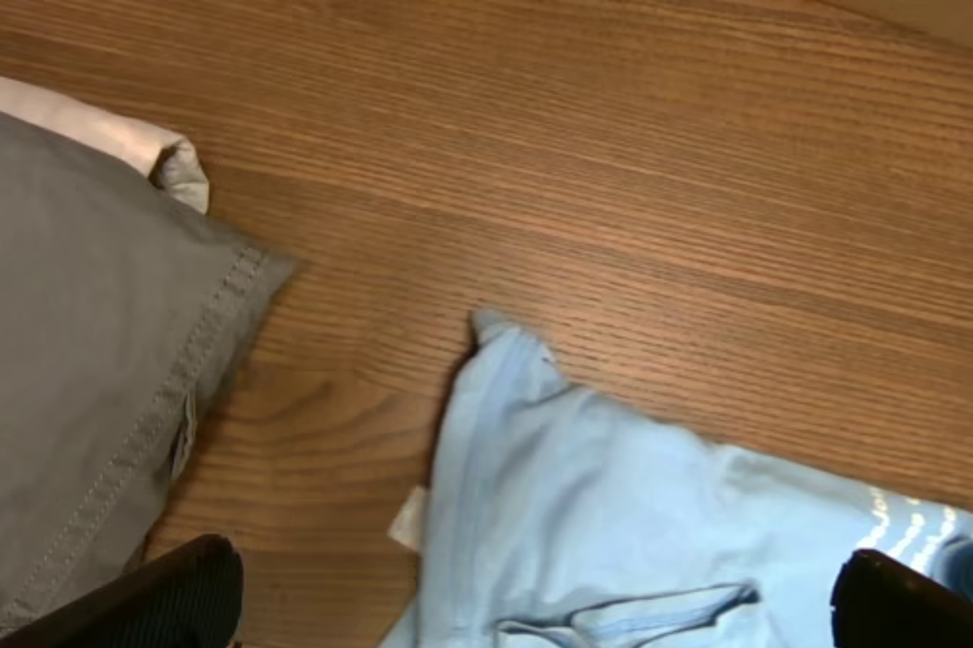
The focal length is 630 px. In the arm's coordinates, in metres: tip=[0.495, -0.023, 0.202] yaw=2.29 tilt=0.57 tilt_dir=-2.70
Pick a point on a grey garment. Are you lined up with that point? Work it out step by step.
Grey garment: pixel (99, 291)
Spot straight below the gripper: (466, 462)
Error right in the image: about -0.131 m
Error up in the image: about 0.064 m
Image right, in the arm's axes = (cos(yaw), sin(yaw)) = (cos(2.29), sin(2.29)) = (-0.659, 0.752)
Image up, in the arm's axes = (-sin(yaw), cos(yaw)) = (-0.752, -0.659)
Move = error right * image right + error up * image up = -0.131 * (-0.659, 0.752) + 0.064 * (-0.752, -0.659) = (0.038, -0.141) m
New position = tip + move = (0.495, -0.023) + (0.038, -0.141) = (0.533, -0.164) m
Distance to move = sqrt(0.038^2 + (-0.141)^2) = 0.146 m
Lined up (within 0.02 m)? 0.146 >= 0.02, so no
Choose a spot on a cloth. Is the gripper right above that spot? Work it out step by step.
Cloth: pixel (637, 548)
Spot straight below the gripper: (466, 462)
Error right in the image: about 0.081 m
Error up in the image: about -0.040 m
Image right, in the arm's axes = (cos(yaw), sin(yaw)) = (cos(2.29), sin(2.29)) = (-0.659, 0.752)
Image up, in the arm's axes = (-sin(yaw), cos(yaw)) = (-0.752, -0.659)
Move = error right * image right + error up * image up = 0.081 * (-0.659, 0.752) + (-0.040) * (-0.752, -0.659) = (-0.023, 0.087) m
New position = tip + move = (0.495, -0.023) + (-0.023, 0.087) = (0.472, 0.064) m
Distance to move = sqrt((-0.023)^2 + 0.087^2) = 0.090 m
Lined up (within 0.02 m)? 0.090 >= 0.02, so no
